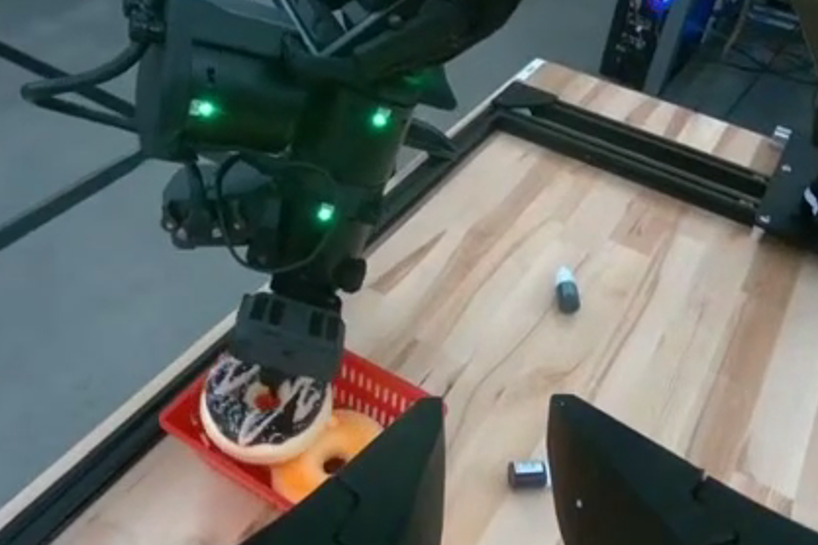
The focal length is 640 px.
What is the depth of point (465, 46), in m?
0.297
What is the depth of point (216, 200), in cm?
33.3
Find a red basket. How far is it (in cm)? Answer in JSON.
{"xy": [369, 391], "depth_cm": 44.2}
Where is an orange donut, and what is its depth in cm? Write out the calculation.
Location: (299, 473)
Edge pixels: (279, 493), (365, 415)
Apparent size = √((365 - 279)² + (493 - 415)²) = 116 px
Actual size ≈ 7.6 cm
Depth = focal length · actual size / apparent size = 640 · 7.6 / 116 = 41.9 cm
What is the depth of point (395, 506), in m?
0.067
